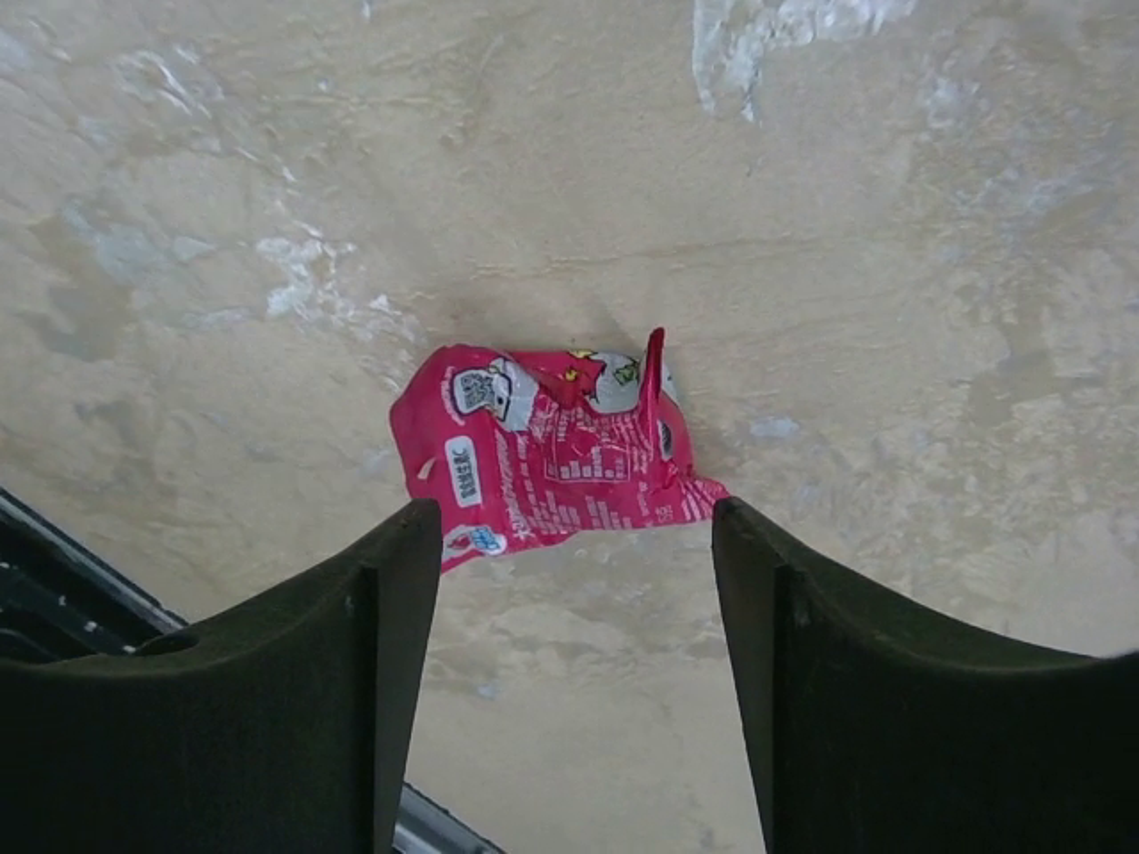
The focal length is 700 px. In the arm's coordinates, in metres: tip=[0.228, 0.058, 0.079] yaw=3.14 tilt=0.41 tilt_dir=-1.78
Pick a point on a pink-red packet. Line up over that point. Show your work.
Pink-red packet: at (536, 449)
Going straight down, the gripper lands at: (563, 422)
Gap right in the image ≈ -0.007 m
Gap up in the image ≈ -0.009 m
Image right, in the arm's axes = (cos(yaw), sin(yaw)) = (cos(3.14), sin(3.14)) = (-1.000, 0.002)
Image up, in the arm's axes = (-sin(yaw), cos(yaw)) = (-0.002, -1.000)
Move = gap right * image right + gap up * image up = -0.007 * (-1.000, 0.002) + (-0.009) * (-0.002, -1.000) = (0.007, 0.009) m
Goal = tip + move = (0.228, 0.058) + (0.007, 0.009) = (0.235, 0.067) m
Distance to move = sqrt(0.007^2 + 0.009^2) = 0.011 m
Lined up before moving (within 0.02 m)? 0.011 < 0.02, so yes
